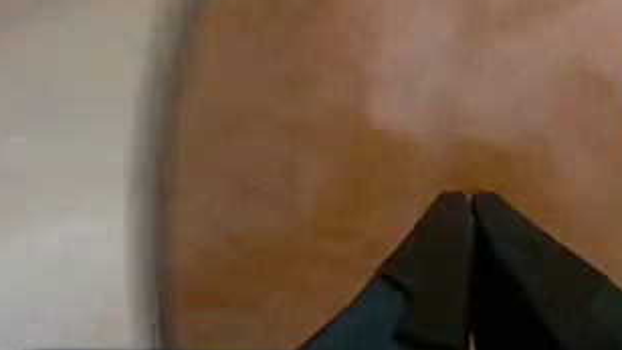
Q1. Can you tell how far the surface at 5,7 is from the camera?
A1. The surface at 5,7 sits about 15.0 centimetres away.

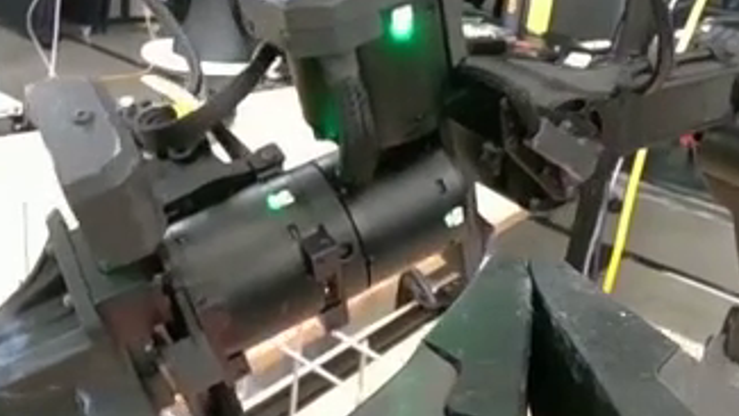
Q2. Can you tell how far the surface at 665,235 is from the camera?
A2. The surface at 665,235 sits about 285.3 centimetres away.

